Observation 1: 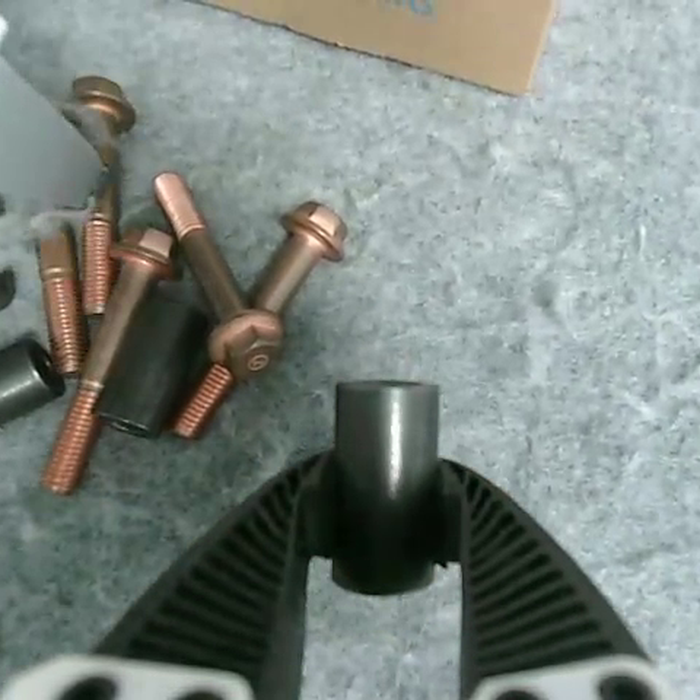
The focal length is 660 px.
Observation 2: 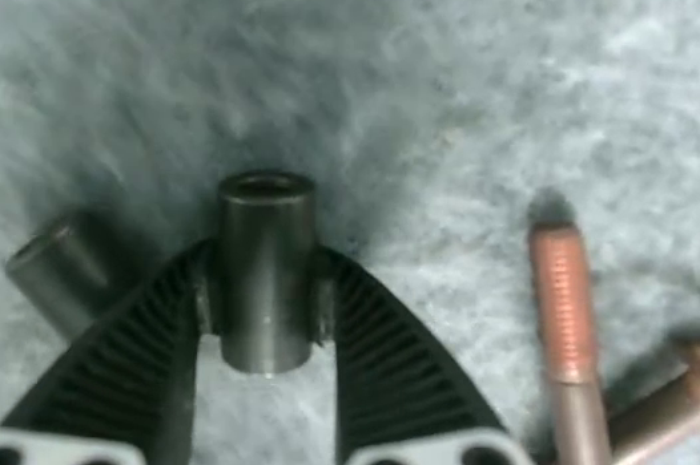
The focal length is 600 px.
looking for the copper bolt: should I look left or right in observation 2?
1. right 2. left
1
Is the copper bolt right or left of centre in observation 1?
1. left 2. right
1
